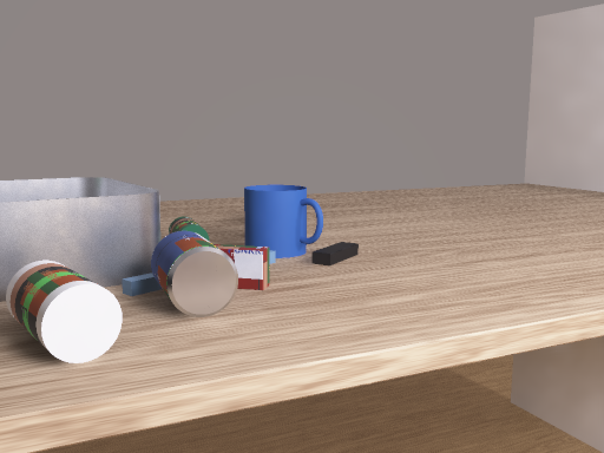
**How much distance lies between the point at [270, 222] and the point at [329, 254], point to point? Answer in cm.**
11cm

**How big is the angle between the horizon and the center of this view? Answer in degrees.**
9°

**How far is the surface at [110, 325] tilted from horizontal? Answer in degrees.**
90°

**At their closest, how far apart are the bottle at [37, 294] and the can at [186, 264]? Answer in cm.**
7cm

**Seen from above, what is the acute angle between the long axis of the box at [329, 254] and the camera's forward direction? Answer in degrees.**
31°

